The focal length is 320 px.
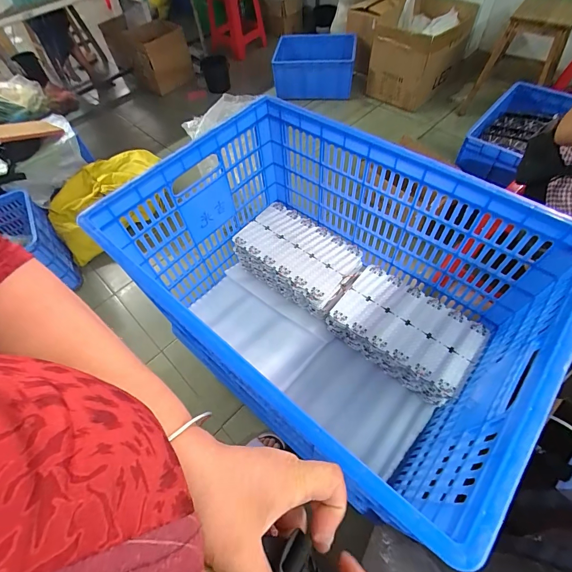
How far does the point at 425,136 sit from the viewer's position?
197.5 cm

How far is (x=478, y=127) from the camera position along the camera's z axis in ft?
4.482

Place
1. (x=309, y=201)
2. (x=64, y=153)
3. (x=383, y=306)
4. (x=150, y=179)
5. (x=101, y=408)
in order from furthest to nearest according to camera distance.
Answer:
(x=64, y=153) > (x=309, y=201) > (x=383, y=306) > (x=150, y=179) > (x=101, y=408)

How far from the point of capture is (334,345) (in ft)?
2.574

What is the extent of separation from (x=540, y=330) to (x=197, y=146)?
29.12 inches

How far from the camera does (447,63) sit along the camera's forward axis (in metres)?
1.907

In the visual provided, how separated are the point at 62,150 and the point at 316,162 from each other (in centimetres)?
149.1

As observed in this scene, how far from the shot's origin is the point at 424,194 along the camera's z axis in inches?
23.24

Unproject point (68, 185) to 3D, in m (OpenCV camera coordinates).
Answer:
(-1.090, -0.503, 1.588)

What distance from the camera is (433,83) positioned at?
1.951 metres

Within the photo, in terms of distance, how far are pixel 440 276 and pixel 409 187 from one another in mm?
230

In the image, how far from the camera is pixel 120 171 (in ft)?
5.336

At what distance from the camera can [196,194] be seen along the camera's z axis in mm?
699

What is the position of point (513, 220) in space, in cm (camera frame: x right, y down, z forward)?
(36.2, -10.4, 50.4)

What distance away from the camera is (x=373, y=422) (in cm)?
69.9

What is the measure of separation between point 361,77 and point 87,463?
9.614ft

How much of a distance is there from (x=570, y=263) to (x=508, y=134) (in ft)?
3.992

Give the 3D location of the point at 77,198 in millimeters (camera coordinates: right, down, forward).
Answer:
(-1048, -442, 1593)

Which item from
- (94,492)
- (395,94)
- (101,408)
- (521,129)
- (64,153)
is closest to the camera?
(94,492)

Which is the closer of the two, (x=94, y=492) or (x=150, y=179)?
(x=94, y=492)

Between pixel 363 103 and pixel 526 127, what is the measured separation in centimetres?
103.3

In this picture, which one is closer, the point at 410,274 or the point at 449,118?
the point at 410,274
